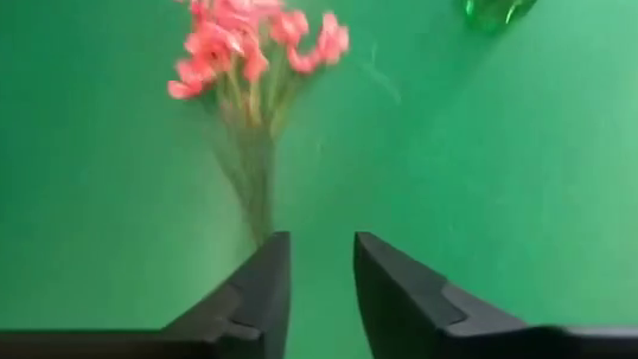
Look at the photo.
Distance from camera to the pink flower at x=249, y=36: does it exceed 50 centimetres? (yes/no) No
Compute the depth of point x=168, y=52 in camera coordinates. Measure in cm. That's 34.3 centimetres.
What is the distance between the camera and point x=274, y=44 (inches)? About 13.9 inches.
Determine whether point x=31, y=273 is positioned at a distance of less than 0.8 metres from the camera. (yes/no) Yes
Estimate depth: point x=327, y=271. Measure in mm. It's about 336 millimetres away.
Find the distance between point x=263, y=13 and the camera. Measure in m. 0.354 metres from the camera.
